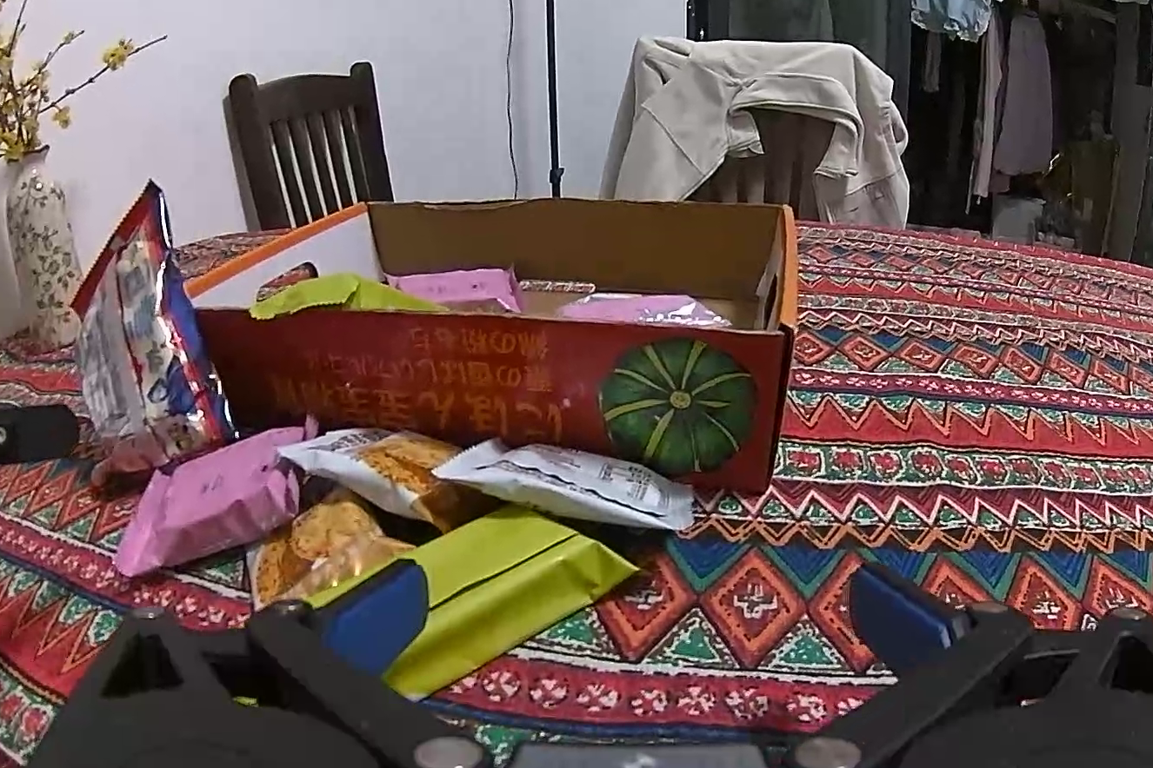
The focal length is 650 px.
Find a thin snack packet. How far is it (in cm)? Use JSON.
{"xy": [559, 482], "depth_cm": 21.9}
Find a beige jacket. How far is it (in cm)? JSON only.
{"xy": [684, 117], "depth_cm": 110.8}
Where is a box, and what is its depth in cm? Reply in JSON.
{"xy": [689, 403], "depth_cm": 24.1}
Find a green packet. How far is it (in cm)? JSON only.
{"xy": [510, 572], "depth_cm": 18.9}
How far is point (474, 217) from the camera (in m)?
0.46
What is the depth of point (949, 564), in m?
0.22
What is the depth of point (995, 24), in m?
2.33
